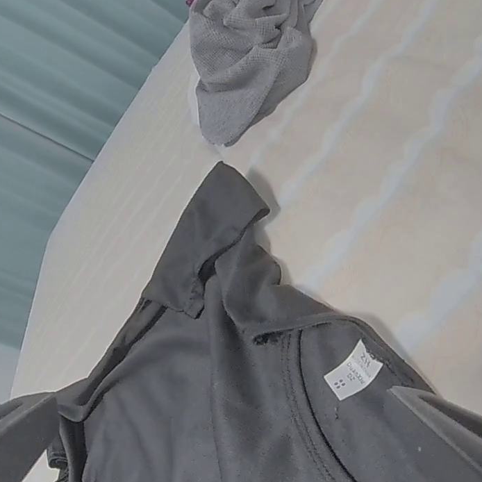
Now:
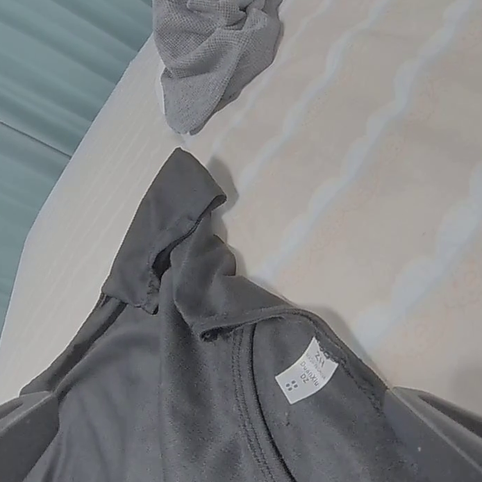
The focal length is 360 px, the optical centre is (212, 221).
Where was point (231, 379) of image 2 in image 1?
[281, 379]
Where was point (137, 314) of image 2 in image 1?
[179, 318]
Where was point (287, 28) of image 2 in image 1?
[320, 46]
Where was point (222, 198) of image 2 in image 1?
[265, 210]
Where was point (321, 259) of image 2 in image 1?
[364, 270]
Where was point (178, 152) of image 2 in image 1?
[221, 165]
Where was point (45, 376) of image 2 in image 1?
[90, 378]
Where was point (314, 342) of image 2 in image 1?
[360, 344]
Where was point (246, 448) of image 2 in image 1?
[297, 440]
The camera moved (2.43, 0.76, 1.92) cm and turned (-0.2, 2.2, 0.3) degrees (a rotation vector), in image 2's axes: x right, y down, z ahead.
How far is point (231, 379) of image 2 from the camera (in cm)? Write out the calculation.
Match in image 1: (281, 379)
Lens distortion: too large to triangulate
Depth by eye ≈ 19.0 cm
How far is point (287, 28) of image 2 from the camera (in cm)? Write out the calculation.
Match in image 1: (320, 46)
Lens distortion: too large to triangulate
Depth by eye ≈ 33.2 cm
